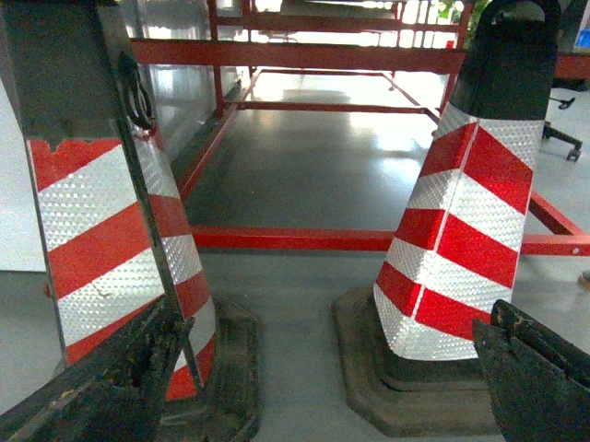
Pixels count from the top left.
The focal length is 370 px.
Prompt: Which is further into the scene, the surface at 253,366 or the surface at 158,409?
Response: the surface at 253,366

Prompt: Is the surface at 71,344 less than 80 centimeters away from where the picture was taken?
Response: yes

Prompt: What's nearer the camera in this picture, the surface at 112,90 or the surface at 391,400?
Response: the surface at 112,90

